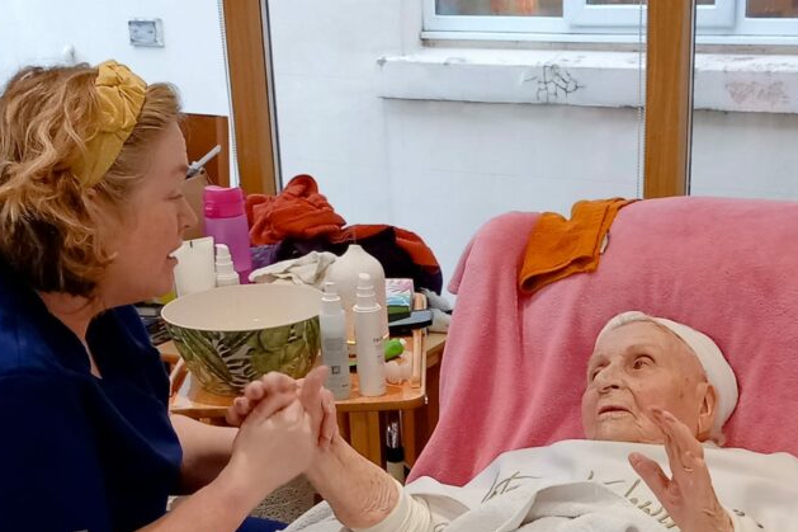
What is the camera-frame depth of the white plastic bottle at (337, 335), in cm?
178.6
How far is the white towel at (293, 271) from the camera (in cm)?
218.8
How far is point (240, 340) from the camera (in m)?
1.813
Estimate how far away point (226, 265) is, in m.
2.150
